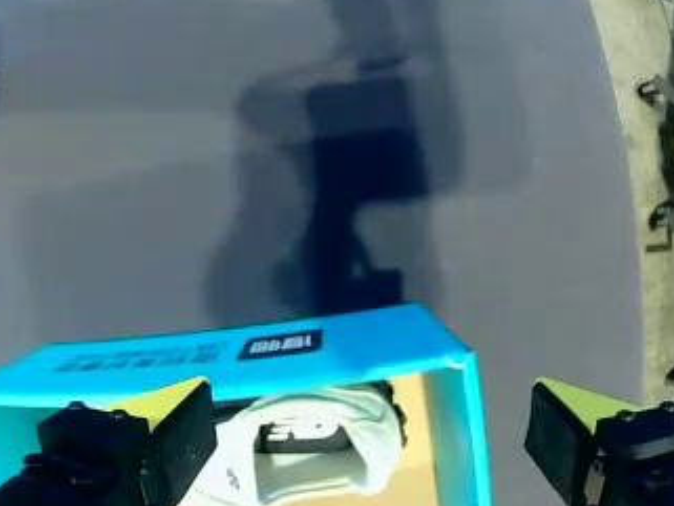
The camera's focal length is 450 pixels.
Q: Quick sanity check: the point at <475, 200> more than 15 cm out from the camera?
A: yes
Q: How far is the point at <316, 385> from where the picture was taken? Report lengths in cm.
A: 22.8 cm
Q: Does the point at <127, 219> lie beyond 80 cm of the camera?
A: no
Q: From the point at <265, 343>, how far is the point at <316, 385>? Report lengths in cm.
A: 8.9 cm
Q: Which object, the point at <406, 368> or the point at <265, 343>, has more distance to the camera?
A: the point at <265, 343>
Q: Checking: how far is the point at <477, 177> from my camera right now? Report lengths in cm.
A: 36.2 cm
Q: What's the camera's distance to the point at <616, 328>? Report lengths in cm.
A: 37.7 cm
